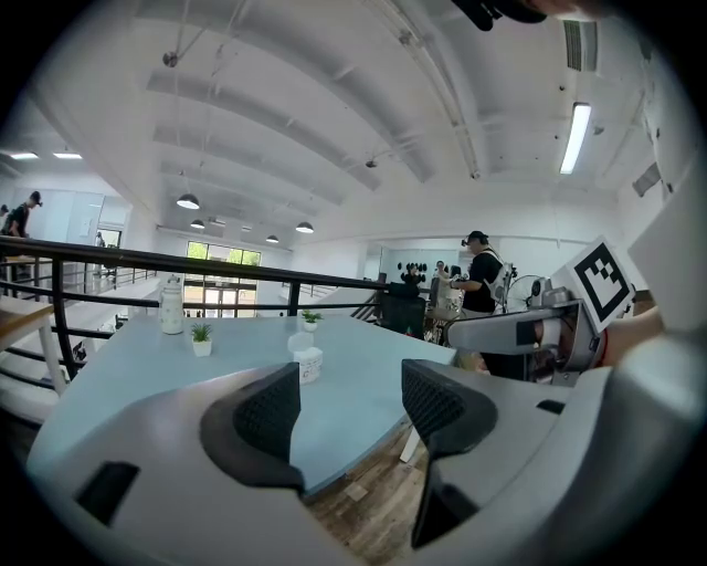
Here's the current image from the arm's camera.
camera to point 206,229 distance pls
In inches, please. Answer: 177.9 inches
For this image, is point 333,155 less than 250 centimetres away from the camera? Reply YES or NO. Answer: NO
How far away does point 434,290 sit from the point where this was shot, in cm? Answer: 326.1 centimetres
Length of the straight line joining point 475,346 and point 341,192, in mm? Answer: 5471 millimetres
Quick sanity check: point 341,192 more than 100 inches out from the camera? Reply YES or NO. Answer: YES
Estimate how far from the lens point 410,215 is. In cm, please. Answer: 373.2 centimetres
